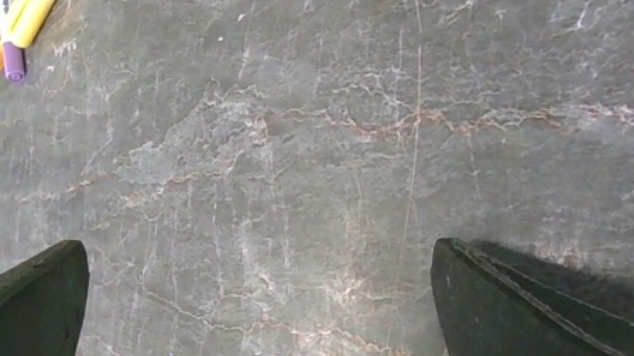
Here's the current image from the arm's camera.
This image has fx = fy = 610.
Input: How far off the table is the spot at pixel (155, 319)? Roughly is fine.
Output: Its height is 0 centimeters.
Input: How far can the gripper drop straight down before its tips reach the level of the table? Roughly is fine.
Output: The tips are 4 centimeters up.
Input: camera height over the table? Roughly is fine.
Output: The camera is at 14 centimeters.
